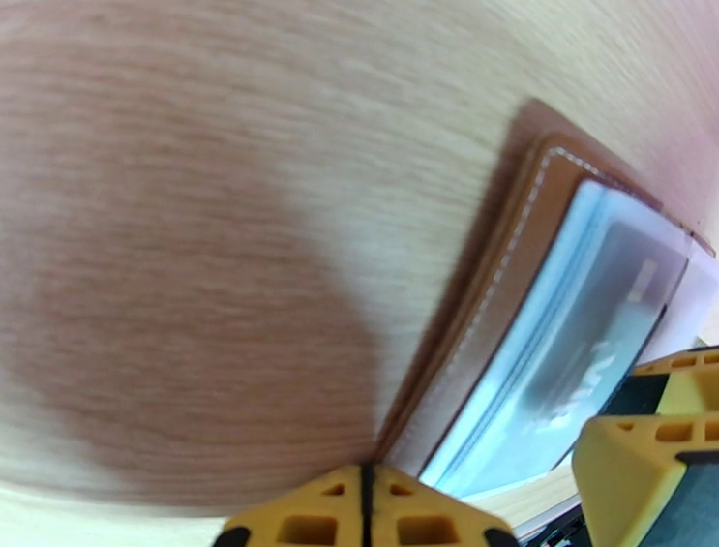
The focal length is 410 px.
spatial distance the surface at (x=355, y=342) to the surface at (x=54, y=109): 5.8 centimetres.
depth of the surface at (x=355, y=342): 6.8 centimetres.
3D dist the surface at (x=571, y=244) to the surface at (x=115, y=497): 10.6 centimetres.
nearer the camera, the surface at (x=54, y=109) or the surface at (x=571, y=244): The surface at (x=54, y=109).
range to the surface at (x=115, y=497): 6.5 centimetres.
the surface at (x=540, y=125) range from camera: 6.1 centimetres.
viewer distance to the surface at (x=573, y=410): 9.9 centimetres.
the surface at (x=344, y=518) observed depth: 6.6 centimetres.
